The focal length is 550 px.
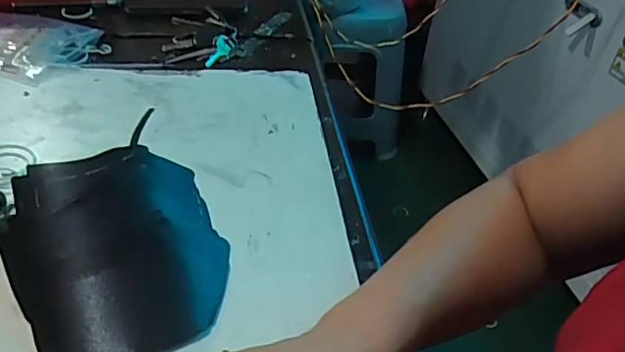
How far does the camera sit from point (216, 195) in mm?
467

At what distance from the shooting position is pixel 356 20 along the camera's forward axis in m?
1.55

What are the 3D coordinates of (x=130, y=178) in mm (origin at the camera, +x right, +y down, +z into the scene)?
(-136, 2, 410)

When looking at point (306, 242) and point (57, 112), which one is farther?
point (57, 112)

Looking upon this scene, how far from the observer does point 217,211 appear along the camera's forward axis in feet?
1.47

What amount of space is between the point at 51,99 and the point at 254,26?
0.29m

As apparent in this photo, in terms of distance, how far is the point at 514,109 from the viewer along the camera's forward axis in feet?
4.69

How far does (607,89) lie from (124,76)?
99.4 cm

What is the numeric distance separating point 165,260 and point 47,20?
0.45 meters

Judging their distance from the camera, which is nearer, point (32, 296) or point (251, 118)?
point (32, 296)

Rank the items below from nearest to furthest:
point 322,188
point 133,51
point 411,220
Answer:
1. point 322,188
2. point 133,51
3. point 411,220

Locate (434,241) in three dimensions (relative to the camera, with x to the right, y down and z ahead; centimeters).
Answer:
(8.2, 4.4, 37.2)

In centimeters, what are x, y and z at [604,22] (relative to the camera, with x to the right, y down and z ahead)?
(59.0, -30.9, 113.8)

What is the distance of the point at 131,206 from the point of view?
0.39 m

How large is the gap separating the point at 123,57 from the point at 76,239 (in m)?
0.35

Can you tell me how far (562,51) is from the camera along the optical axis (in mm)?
1243

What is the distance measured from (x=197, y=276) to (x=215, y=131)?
0.19m

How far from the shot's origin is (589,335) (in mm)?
242

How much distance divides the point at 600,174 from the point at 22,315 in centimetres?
37.3

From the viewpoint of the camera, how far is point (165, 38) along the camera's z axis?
2.249ft

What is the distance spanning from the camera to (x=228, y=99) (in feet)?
1.90

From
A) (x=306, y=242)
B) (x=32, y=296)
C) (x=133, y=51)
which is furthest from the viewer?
(x=133, y=51)

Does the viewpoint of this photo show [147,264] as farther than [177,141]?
No
